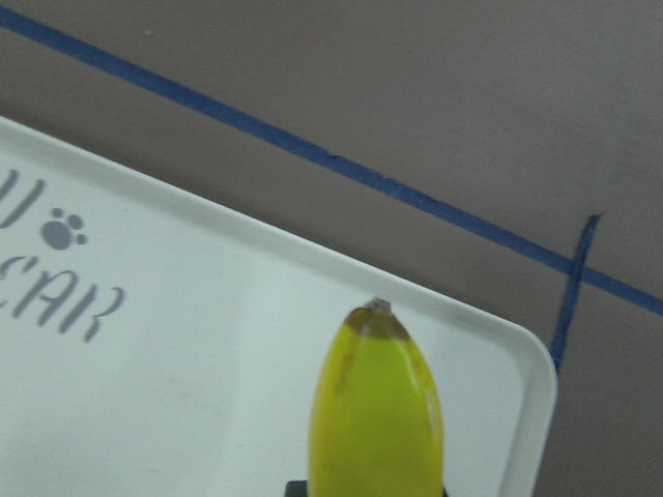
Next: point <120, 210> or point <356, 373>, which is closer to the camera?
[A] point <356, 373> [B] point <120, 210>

A

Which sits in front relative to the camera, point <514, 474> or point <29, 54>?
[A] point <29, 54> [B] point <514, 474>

A

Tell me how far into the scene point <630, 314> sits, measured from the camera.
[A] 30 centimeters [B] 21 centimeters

A

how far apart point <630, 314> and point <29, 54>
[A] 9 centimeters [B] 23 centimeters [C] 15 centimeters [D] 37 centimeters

D

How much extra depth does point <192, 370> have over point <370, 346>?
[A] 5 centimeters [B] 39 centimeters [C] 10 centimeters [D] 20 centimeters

C

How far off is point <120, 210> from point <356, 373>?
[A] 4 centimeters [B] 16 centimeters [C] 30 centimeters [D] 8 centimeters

B

